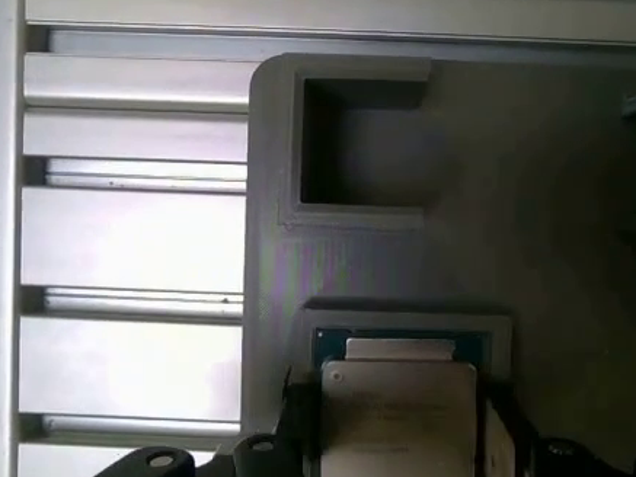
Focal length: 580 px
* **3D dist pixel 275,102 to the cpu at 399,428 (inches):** 3.8
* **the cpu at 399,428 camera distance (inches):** 6.1
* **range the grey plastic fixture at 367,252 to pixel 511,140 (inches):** 2.1
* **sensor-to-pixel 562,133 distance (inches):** 6.3
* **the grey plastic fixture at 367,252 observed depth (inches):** 6.5
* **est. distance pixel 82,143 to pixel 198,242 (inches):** 1.8
